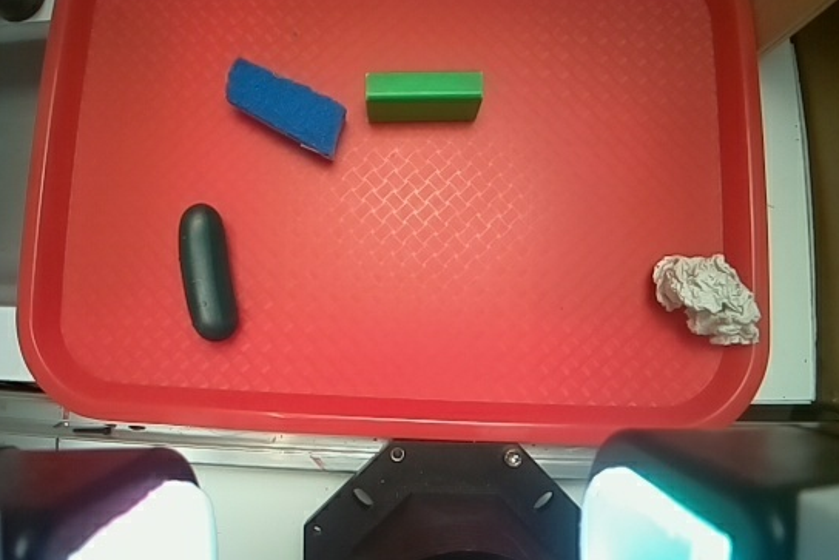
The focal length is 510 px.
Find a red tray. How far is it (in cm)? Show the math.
Pixel: (403, 409)
Edges: (30, 182), (764, 182)
Size in pixels = 764 - 30 = 734 px
True size ≈ 42.2 cm
Distance from the camera = focal length × true size / size in pixels = 510 × 42.2 / 734 = 29.3 cm
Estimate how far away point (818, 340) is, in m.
0.280
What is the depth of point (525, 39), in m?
0.295
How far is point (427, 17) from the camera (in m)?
0.297
